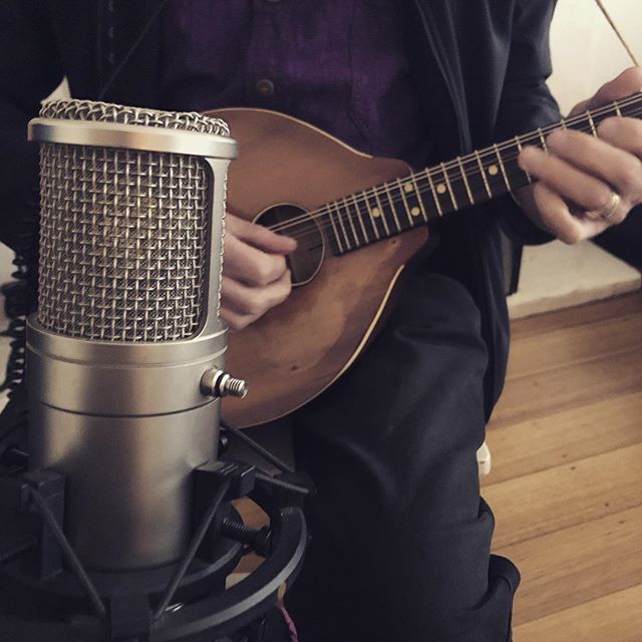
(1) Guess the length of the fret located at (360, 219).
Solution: Best guess, 3.9 centimeters.
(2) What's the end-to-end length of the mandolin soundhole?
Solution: Estimated 6.0 centimeters.
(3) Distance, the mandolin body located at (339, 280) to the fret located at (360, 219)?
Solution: That's roughly 5.0 centimeters.
